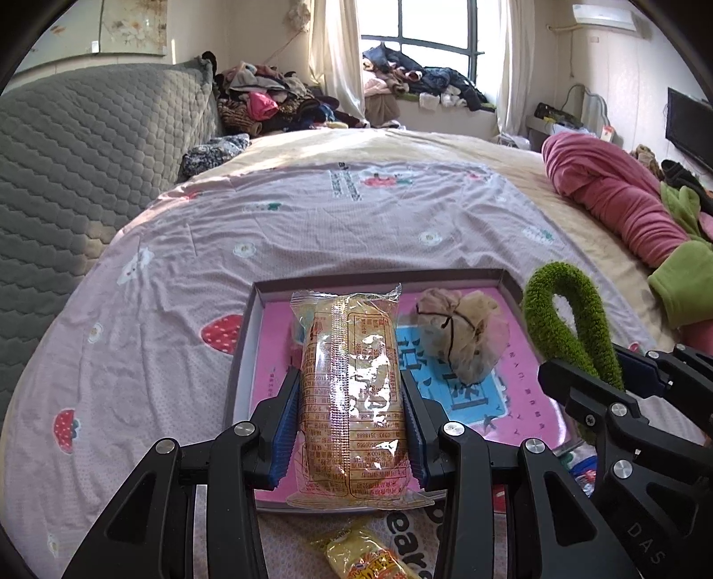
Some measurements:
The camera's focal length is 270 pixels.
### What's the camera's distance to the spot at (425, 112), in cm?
206.6 centimeters

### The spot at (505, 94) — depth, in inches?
69.2 inches

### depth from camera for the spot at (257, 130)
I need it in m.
1.250 meters

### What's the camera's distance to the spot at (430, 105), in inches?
78.9 inches

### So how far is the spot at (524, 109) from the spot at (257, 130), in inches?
104.2 inches

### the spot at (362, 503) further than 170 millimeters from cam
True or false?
false

